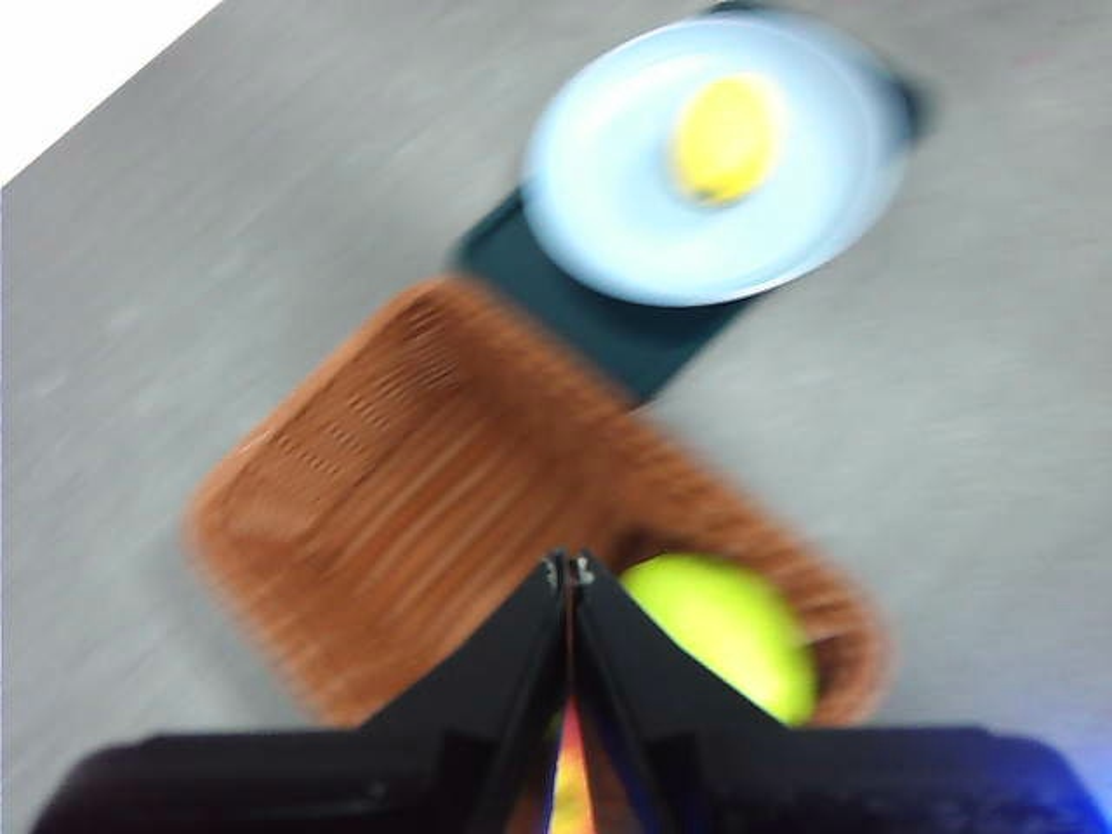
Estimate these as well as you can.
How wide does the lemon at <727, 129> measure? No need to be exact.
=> Approx. 57mm
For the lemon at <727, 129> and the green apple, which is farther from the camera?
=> The lemon
